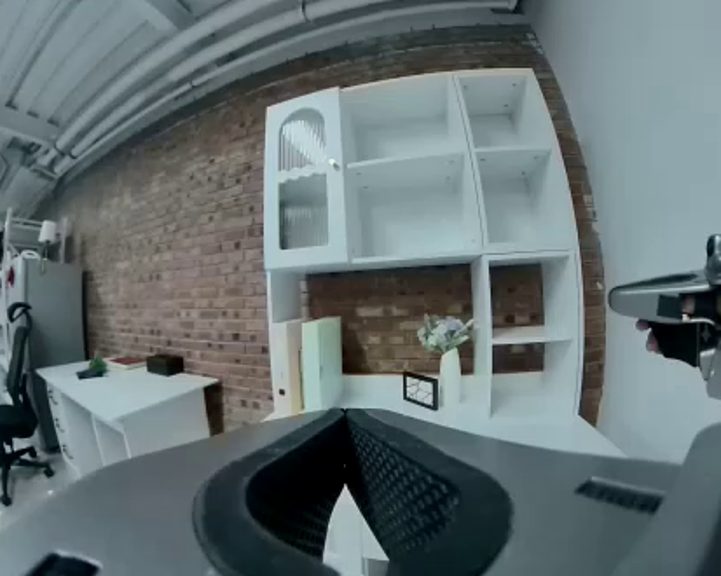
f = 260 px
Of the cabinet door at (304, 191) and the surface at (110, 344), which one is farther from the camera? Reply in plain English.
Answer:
The surface at (110, 344) is farther.
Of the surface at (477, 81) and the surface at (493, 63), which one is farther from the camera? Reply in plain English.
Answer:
The surface at (493, 63) is farther.
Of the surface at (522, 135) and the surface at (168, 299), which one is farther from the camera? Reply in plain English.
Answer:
The surface at (168, 299) is farther.
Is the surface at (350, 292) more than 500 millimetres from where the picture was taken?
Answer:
Yes
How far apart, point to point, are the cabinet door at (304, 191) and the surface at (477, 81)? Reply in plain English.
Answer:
It's about 729 millimetres.
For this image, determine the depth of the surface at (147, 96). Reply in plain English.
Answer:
1167 millimetres from the camera.
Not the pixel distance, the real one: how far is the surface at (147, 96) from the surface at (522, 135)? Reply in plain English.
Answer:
Approximately 2128 millimetres.
